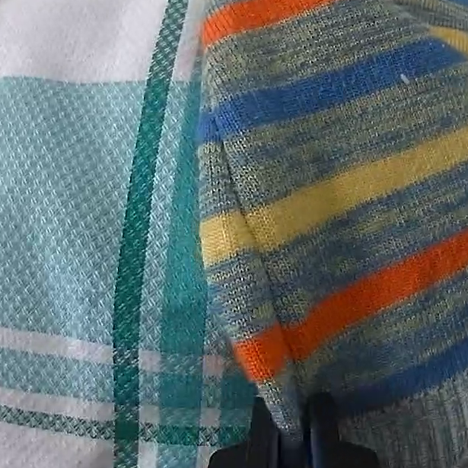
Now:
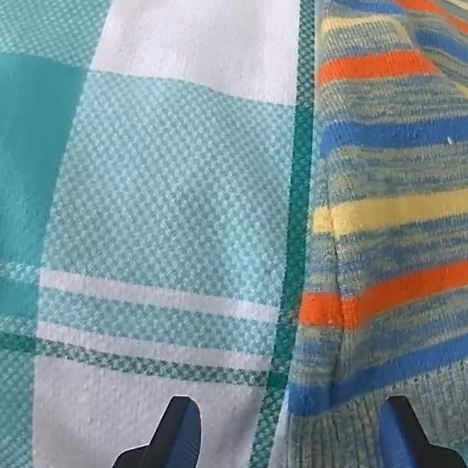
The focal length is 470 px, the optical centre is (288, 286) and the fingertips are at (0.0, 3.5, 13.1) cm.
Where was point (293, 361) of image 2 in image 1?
[142, 407]
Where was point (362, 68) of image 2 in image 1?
[265, 10]
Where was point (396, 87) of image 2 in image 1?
[316, 24]
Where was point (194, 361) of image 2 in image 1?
[26, 406]
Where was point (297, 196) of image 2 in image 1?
[138, 199]
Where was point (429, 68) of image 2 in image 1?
out of view
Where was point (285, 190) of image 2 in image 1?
[122, 193]
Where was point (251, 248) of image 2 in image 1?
[72, 273]
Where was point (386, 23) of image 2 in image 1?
out of view
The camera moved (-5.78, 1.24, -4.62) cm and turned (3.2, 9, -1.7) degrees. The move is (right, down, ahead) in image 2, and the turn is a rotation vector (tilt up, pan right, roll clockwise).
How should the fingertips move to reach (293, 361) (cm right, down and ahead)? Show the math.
Same point in image 1: (142, 407)
Lens distortion: noticeable, but triangulation still works here
Corrected for the turn = (142, 407) rotated by (-3.2, -9, 1.7) degrees = (48, 439)
Shift in x = 48 − 293 = -245 px
Pixels from centre = 48 − 288 = -240 px
Depth = (focal length × move right − pixels from centre × move ahead) / shift = (470 × (-5.78) − (-240) × (-4.62)) / (-245) = (-2716.6 − 1108.8) / (-245) = -3825.4 / (-245) = 15.6 cm
Right of the camera = (x − centre x) × depth / focal length = (293 − 288) × 15.6 / 470 = 0.2 cm
Down from the camera = (y − centre y) × depth / focal length = (361 − 286) × 15.6 / 470 = 2.5 cm
Offset = (right, down, depth) − fingertips = (0.2, 2.5, 15.6) − (0.0, 3.5, 13.1) = (0.2, -1.0, 2.5) cm
Is that point where the fingertips would close? no
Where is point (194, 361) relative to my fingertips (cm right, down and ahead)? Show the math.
Same point in image 1: (26, 406)
Lens distortion: too large to triangulate
Depth by eye ≈ 13.9 cm
Right of the camera = (x − centre x) × depth / focal length = (194 − 288) × 13.9 / 470 = -2.8 cm
Down from the camera = (y − centre y) × depth / focal length = (361 − 286) × 13.9 / 470 = 2.2 cm
Offset = (right, down, depth) − fingertips = (-2.8, 2.2, 13.9) − (0.0, 3.5, 13.1) = (-2.8, -1.3, 0.8) cm
Is that point where the fingertips would close? maybe
